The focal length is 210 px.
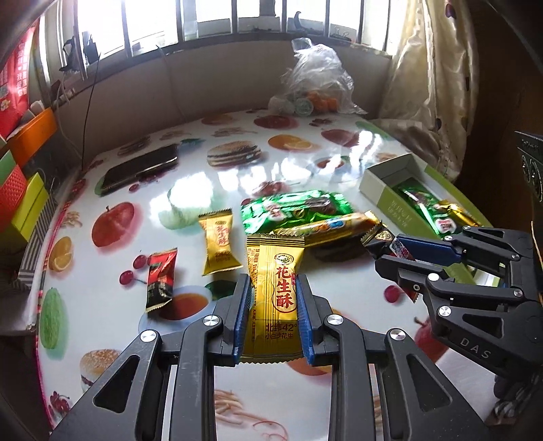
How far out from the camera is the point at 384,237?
0.140 m

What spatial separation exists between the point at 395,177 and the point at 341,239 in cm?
18.0

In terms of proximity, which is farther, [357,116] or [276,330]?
[357,116]

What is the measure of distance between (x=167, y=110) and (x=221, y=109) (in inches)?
5.76

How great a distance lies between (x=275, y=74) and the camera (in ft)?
1.514

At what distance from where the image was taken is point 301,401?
122mm

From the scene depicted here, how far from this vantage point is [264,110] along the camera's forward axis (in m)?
0.474

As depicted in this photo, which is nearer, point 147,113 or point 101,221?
point 101,221

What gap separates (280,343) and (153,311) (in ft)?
0.458

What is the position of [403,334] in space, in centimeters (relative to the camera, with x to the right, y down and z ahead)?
(5.3, 4.2, 6.2)

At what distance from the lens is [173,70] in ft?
1.196

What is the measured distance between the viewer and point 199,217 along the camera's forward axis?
0.750 ft

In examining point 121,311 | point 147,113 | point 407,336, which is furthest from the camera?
point 147,113

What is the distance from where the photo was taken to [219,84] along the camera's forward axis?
1.426 ft

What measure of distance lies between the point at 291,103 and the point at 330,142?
165 mm

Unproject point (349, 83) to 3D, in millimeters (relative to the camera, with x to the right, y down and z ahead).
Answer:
(186, -337, 376)

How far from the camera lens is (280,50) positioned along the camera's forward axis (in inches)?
16.35

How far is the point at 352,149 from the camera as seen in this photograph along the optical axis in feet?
1.147

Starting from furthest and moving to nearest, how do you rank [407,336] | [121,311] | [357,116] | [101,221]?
[357,116] → [101,221] → [121,311] → [407,336]

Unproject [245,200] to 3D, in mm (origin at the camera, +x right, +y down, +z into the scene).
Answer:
(-30, -34, 260)

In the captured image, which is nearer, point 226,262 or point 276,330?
point 276,330

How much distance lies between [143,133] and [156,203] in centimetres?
32.3

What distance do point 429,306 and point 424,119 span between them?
0.769m
